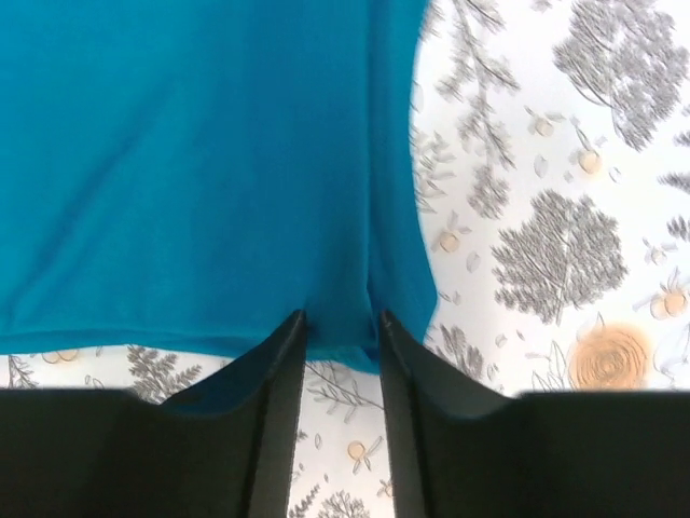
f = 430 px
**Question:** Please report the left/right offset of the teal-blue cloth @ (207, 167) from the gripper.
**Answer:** left: 5.0 centimeters

